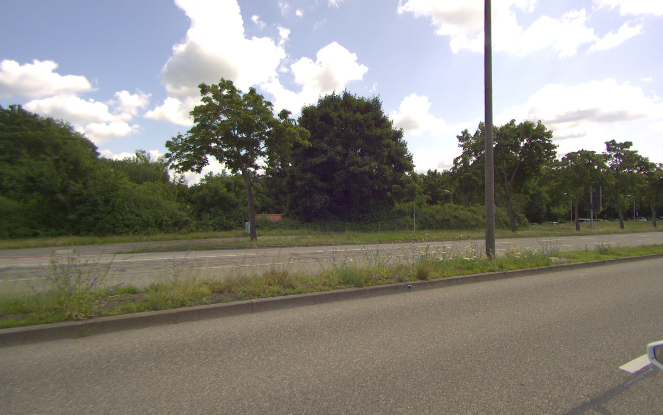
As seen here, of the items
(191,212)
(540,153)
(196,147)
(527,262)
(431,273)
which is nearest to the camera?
(431,273)

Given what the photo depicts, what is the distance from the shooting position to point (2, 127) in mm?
32261

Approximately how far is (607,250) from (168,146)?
2064cm

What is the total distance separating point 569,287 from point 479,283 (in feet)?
5.67

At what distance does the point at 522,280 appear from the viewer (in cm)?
739

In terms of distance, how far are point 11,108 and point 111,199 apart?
73.0 ft

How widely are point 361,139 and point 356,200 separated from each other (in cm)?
599

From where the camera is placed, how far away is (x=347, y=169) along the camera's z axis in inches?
1096

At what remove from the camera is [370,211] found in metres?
30.6

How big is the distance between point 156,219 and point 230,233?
16.2 feet

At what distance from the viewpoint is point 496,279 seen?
24.5 ft

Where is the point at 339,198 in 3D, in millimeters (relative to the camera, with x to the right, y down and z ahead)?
(584, -1141, 34549)

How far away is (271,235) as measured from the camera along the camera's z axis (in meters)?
20.9

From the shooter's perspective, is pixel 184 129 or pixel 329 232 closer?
pixel 184 129

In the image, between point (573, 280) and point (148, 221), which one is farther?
point (148, 221)

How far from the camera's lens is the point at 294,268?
6.02 m

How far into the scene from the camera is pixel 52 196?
67.9 feet

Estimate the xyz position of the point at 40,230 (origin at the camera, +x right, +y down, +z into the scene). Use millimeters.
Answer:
(-17598, 1189, 20407)

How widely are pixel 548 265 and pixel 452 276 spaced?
3.75 meters

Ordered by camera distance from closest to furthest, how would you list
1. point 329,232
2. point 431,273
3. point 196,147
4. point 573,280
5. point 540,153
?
1. point 431,273
2. point 573,280
3. point 196,147
4. point 329,232
5. point 540,153

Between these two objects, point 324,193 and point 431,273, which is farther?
point 324,193

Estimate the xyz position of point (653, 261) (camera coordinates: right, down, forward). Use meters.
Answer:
(10.19, 1.59, 10.86)

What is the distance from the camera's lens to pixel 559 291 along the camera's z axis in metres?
6.44
